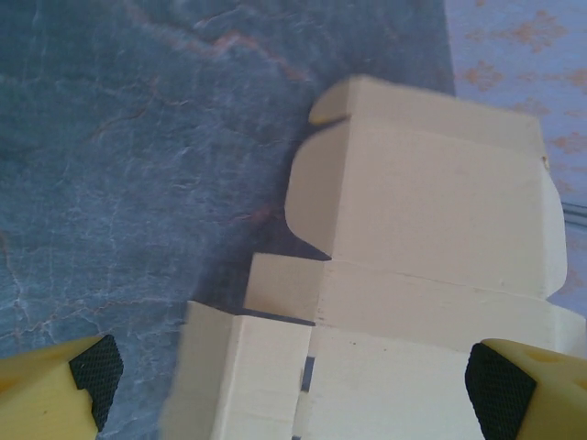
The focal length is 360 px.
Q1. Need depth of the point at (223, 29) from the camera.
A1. 194 millimetres

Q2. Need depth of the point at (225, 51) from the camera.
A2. 199 millimetres

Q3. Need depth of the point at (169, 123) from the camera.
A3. 184 millimetres

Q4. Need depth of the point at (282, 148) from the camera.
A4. 261 millimetres

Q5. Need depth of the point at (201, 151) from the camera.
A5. 205 millimetres

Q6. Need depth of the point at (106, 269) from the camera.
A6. 179 millimetres

